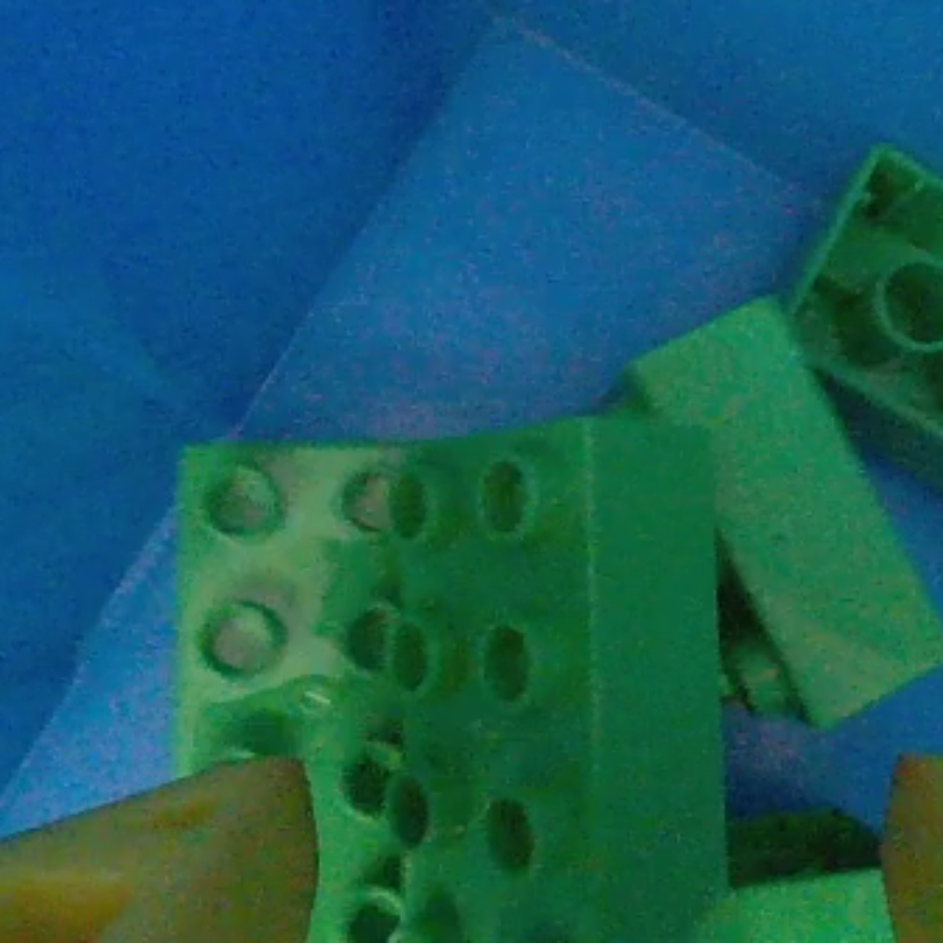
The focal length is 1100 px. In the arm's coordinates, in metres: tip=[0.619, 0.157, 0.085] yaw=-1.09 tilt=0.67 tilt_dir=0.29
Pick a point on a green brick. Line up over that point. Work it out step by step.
Green brick: pixel (485, 703)
Spot straight below the gripper: (599, 812)
Error right in the picture: about -0.009 m
Error up in the picture: about 0.008 m
Picture right, in the arm's axes = (cos(yaw), sin(yaw)) = (cos(-1.09), sin(-1.09)) = (0.462, -0.887)
Picture up, in the arm's axes = (-sin(yaw), cos(yaw)) = (0.887, 0.462)
Move = error right * picture right + error up * picture up = -0.009 * (0.462, -0.887) + 0.008 * (0.887, 0.462) = (0.003, 0.012) m
New position = tip + move = (0.619, 0.157) + (0.003, 0.012) = (0.622, 0.169) m
Distance to move = sqrt(0.003^2 + 0.012^2) = 0.012 m
Lined up to begin with (within 0.02 m)? 0.012 < 0.02, so yes
